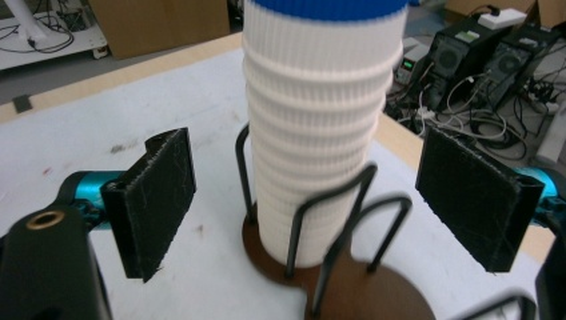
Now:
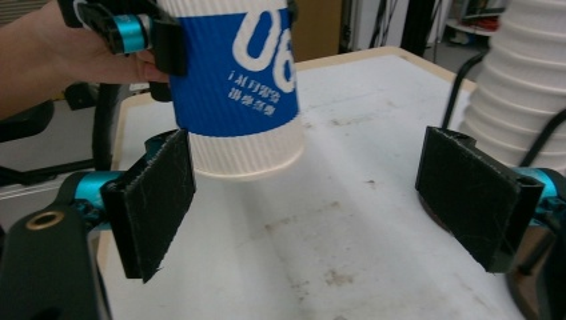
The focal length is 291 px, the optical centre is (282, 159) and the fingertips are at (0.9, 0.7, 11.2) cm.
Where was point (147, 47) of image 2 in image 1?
out of view
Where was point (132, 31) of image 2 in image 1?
out of view
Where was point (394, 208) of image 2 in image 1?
[219, 259]
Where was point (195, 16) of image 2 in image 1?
out of view
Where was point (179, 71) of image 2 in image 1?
out of view
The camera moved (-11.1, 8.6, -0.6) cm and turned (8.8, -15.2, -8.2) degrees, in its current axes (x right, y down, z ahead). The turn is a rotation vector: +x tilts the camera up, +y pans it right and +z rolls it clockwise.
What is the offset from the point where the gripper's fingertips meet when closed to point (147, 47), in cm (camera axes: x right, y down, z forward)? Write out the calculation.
Same point in image 1: out of view, so can't triangulate
Depth ≈ 13.2 cm
Right of the camera = (x - centre x) * depth / focal length = (147 - 282) * 13.2 / 291 = -6.1 cm
Down from the camera = (y - centre y) * depth / focal length = (47 - 159) * 13.2 / 291 = -5.1 cm
From the fingertips = (right, down, depth) - fingertips = (-6.1, -5.1, 13.2) - (0.9, 0.7, 11.2) = (-7.0, -5.8, 2.0) cm
If I closed now, would that point be between the fingertips? no
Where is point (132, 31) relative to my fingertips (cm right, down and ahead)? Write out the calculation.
Same point in image 1: out of view, so can't triangulate
Depth ≈ 12.5 cm
Right of the camera = (x - centre x) * depth / focal length = (132 - 282) * 12.5 / 291 = -6.4 cm
Down from the camera = (y - centre y) * depth / focal length = (31 - 159) * 12.5 / 291 = -5.5 cm
From the fingertips = (right, down, depth) - fingertips = (-6.4, -5.5, 12.5) - (0.9, 0.7, 11.2) = (-7.3, -6.2, 1.3) cm
If I closed now, would that point be between the fingertips? no
